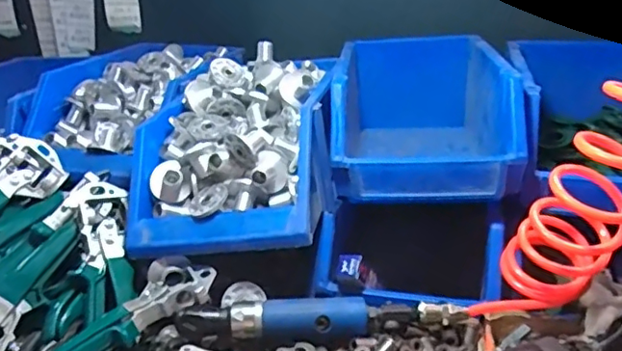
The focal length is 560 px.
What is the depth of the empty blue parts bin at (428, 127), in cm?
72.8
